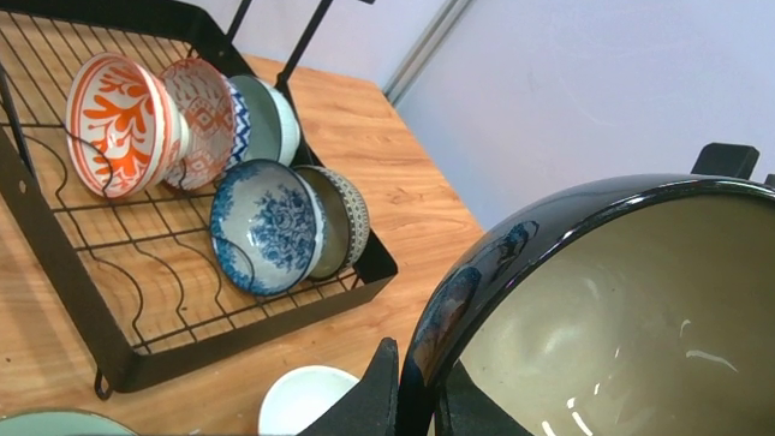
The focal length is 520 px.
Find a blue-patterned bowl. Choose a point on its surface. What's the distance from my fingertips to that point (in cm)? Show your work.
Where the fingertips would meet: at (419, 352), depth ~ 14.9 cm
Blue-patterned bowl: at (266, 204), depth ~ 48.5 cm
Forward = object depth - fingertip depth = 48.5 - 14.9 = 33.6 cm
Right of the fingertips ~ -14.6 cm
Down from the fingertips ~ -9.6 cm
Straight-line distance = sqrt(forward**2 + right**2 + down**2) = sqrt(33.6**2 + (-14.6)**2 + (-9.6)**2) = 37.9 cm
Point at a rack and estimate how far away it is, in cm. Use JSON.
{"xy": [164, 317], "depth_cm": 41.8}
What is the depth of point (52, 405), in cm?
33.4
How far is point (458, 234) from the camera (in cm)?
81.5
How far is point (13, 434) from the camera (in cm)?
25.6
